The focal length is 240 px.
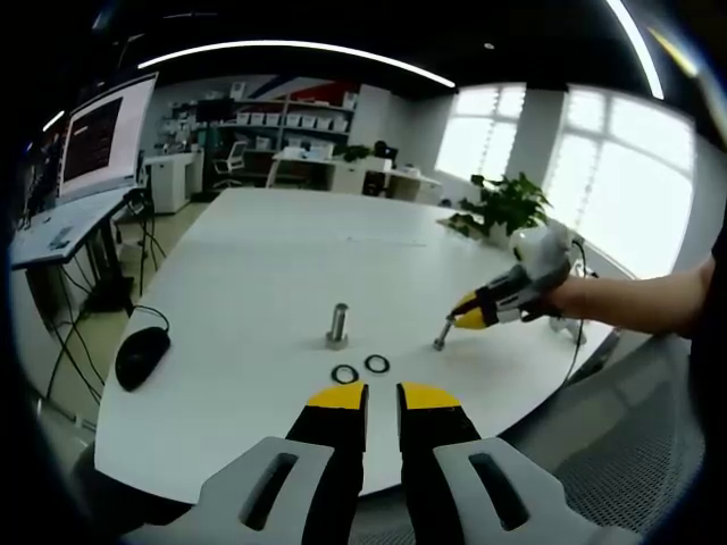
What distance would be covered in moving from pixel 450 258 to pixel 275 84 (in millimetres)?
5768

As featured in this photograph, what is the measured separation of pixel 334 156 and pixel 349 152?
24.8cm

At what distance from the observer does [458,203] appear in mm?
3614

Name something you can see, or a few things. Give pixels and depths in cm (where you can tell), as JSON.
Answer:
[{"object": "monitor", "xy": [108, 136]}, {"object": "small bolt", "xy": [441, 338], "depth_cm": 36.2}, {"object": "white table", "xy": [261, 262], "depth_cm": 46.9}, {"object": "grey mesh chair", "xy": [636, 454]}, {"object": "threaded stud", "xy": [339, 324], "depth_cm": 31.2}, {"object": "black mouse", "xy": [142, 354]}]

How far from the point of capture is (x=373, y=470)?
0.19 meters

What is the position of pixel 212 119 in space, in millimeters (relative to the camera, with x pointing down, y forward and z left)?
(-2450, 2475, 2586)

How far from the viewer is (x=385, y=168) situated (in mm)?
3058

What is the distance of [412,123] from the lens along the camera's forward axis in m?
5.02

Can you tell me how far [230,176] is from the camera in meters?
3.78

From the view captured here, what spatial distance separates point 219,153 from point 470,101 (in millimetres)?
4781

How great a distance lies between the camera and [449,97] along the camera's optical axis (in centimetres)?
376.9

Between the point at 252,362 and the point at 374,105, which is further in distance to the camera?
the point at 374,105

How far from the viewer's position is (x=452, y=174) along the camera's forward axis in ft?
12.57

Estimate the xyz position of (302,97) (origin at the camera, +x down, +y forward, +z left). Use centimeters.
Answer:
(-402.3, 409.0, 169.7)

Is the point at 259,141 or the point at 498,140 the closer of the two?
the point at 498,140

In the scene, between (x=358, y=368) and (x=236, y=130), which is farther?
(x=236, y=130)

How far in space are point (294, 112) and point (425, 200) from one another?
3599mm

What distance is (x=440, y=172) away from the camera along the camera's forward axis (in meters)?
4.13
